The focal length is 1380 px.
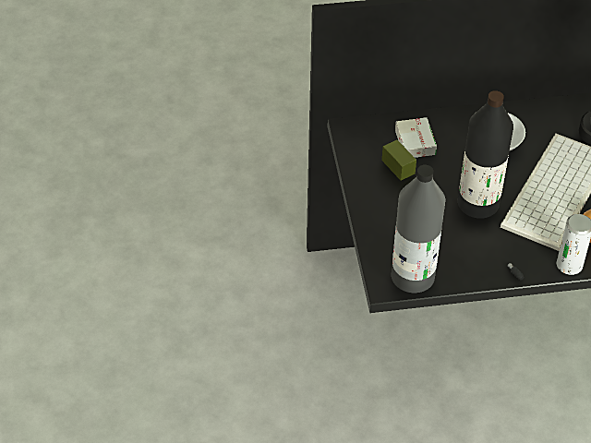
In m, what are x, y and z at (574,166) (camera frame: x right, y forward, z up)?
(0.598, 2.956, 0.118)

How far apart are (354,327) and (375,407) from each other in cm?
24.6

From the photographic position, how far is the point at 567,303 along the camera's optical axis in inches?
140.66

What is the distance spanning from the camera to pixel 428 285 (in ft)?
9.015

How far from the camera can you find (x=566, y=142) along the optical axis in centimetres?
300.2

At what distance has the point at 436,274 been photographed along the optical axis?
2.781 metres

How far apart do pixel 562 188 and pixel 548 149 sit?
11.9cm

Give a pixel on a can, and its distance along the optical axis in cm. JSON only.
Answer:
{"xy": [574, 244], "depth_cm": 270.7}

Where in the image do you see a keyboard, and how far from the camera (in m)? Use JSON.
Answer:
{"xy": [552, 193], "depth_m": 2.905}

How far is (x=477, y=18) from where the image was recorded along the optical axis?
10.271ft

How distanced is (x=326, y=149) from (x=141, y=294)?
63.1 cm

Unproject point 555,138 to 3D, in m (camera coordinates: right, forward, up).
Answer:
(0.567, 3.013, 0.180)

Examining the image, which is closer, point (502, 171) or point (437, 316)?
point (502, 171)

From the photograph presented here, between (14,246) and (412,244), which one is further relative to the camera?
(14,246)

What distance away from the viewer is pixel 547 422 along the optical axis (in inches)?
131.36

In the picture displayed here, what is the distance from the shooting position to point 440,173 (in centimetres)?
296.1

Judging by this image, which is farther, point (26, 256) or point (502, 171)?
point (26, 256)

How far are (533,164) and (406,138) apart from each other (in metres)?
0.278

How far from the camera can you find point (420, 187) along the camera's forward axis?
2.555 metres
